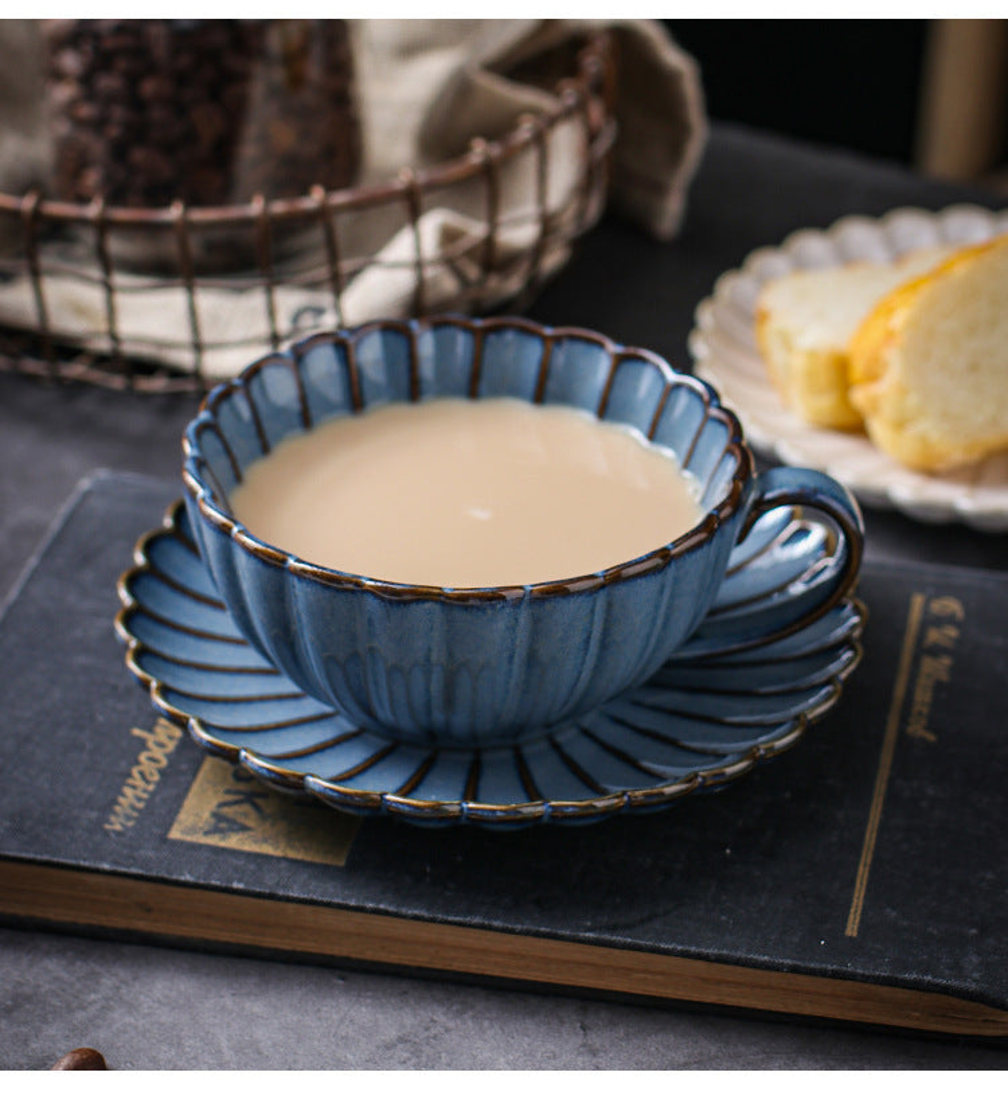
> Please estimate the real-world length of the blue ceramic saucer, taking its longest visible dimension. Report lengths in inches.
That's around 5.6 inches.
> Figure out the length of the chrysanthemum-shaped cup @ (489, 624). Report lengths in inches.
I make the chrysanthemum-shaped cup @ (489, 624) about 5.2 inches.
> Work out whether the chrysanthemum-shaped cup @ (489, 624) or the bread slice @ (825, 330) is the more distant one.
The bread slice is more distant.
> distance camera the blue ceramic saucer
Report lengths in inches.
The depth is 16.6 inches.
